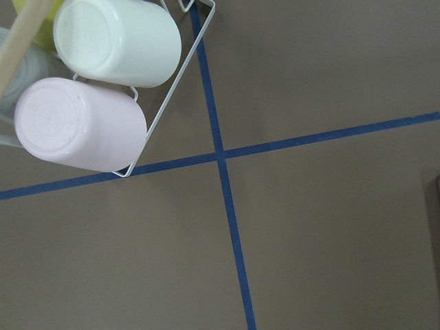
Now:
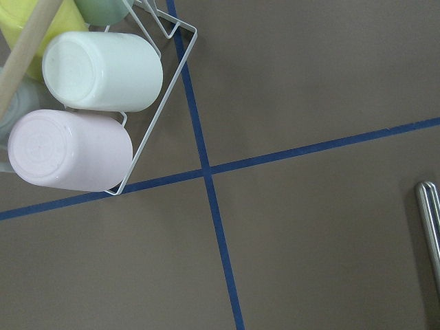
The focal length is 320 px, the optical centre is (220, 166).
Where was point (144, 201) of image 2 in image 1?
[153, 184]
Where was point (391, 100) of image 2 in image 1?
[417, 87]
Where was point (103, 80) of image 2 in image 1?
[121, 47]
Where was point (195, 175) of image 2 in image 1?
[208, 159]
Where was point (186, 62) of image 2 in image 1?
[202, 39]
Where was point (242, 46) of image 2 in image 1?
[262, 23]
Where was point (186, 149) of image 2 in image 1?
[199, 131]
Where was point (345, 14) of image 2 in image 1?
out of view
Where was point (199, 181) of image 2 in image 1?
[212, 165]
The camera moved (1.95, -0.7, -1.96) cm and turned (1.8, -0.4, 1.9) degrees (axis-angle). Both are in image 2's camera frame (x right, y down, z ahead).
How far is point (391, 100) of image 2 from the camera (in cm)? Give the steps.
Match in image 1: (417, 87)
Lens distortion: small
Corrected for the turn = (417, 87) rotated by (-1.8, 0.4, -1.9) degrees = (416, 91)
Shift in x = 416 - 391 = 25 px
Pixels from centre = 416 - 220 = 196 px
Depth = (focal length · move right - pixels from centre · move ahead) / shift = (320 · 1.95 - 196 · (-1.96)) / 25 = (624 - (-384.16)) / 25 = 1008.16 / 25 = 40.3 cm
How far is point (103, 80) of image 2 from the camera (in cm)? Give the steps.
Match in image 1: (121, 47)
Lens distortion: small
Corrected for the turn = (121, 47) rotated by (-1.8, 0.4, -1.9) degrees = (121, 62)
Shift in x = 121 - 103 = 18 px
Pixels from centre = 121 - 220 = -99 px
Depth = (focal length · move right - pixels from centre · move ahead) / shift = (320 · 1.95 - (-99) · (-1.96)) / 18 = (624 - 194.04) / 18 = 429.96 / 18 = 23.9 cm
